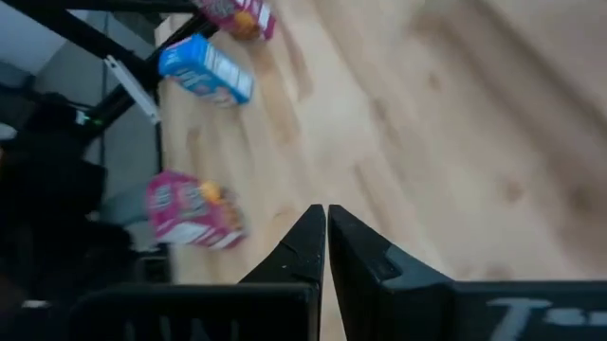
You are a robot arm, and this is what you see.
the surface at x=257, y=98 z-depth = 0.490 m
the surface at x=450, y=72 distance from viewpoint = 0.338 m
nearer item, the surface at x=455, y=175 vs the surface at x=347, y=75 = the surface at x=455, y=175
est. distance the surface at x=347, y=75 to the surface at x=557, y=245 = 0.288 m
lens-to-surface at x=303, y=129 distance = 0.422 m
3D dist the surface at x=450, y=72 to the surface at x=264, y=200 = 0.275 m
d(the surface at x=455, y=175, the surface at x=303, y=129) = 0.200 m
